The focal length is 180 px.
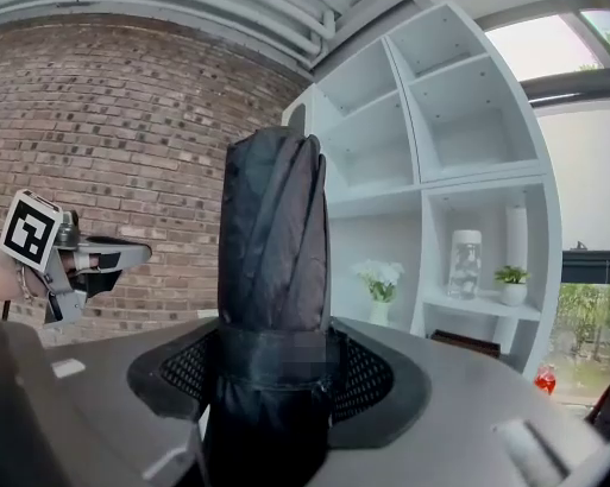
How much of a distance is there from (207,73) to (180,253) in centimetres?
107.9

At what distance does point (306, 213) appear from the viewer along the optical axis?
90mm

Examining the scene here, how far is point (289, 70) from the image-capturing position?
3.499 feet

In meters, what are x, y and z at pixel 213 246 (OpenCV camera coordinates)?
(-0.468, 0.020, 0.845)

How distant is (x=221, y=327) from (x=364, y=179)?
32.91 inches

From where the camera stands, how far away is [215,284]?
2.837ft

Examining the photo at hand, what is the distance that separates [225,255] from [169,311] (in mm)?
950

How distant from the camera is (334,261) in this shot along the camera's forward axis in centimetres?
94.3

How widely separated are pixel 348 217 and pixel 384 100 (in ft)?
1.76

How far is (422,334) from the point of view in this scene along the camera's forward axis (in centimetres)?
41.0

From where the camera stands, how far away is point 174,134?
2.148ft

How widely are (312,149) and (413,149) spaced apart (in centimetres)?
44.6

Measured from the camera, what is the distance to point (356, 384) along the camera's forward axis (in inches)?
2.98

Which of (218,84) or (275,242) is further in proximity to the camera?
(218,84)

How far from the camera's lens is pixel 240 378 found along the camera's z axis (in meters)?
0.08

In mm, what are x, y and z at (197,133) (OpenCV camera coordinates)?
(-547, -575, 731)

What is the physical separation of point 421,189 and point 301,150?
412 mm

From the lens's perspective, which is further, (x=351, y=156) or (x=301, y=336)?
(x=351, y=156)

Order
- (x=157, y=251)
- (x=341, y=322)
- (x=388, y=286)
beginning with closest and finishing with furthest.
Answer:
(x=341, y=322)
(x=388, y=286)
(x=157, y=251)

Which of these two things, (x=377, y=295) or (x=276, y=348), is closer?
(x=276, y=348)

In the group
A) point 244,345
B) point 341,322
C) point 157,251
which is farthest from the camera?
point 157,251

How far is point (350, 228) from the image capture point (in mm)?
878

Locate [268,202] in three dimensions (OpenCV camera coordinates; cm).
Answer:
(-1.8, -2.0, 8.4)
